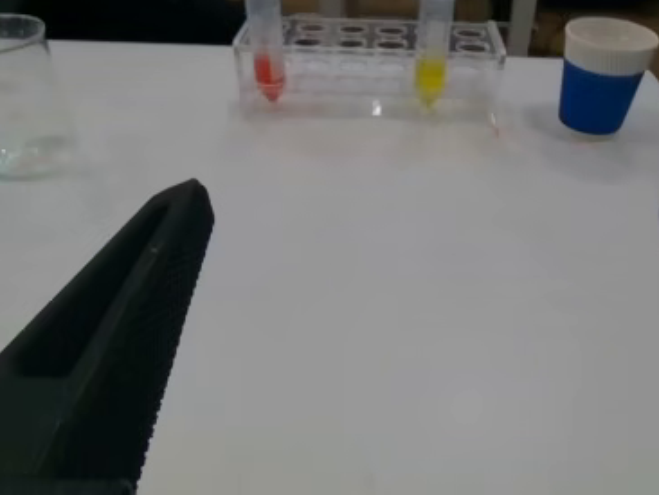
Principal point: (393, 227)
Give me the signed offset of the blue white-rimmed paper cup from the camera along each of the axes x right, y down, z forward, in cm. (19.7, -16.6, 52.7)
